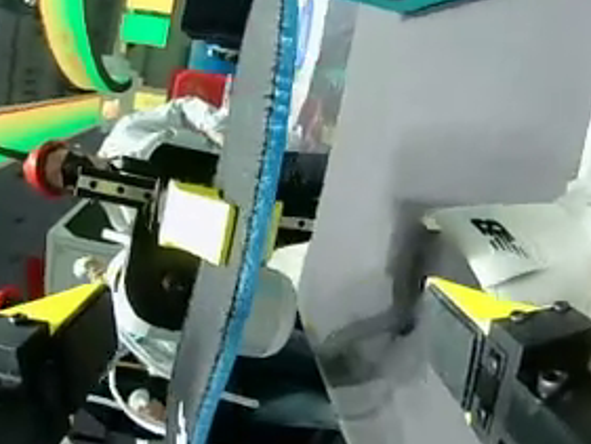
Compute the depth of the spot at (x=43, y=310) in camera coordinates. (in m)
0.087 m.
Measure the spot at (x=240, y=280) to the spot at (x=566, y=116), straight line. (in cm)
29.7 cm.
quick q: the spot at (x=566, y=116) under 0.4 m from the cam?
Yes.
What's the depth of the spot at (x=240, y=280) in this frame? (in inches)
4.8 in.
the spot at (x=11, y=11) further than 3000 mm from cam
Yes.
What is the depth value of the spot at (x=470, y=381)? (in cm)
9.4 cm.
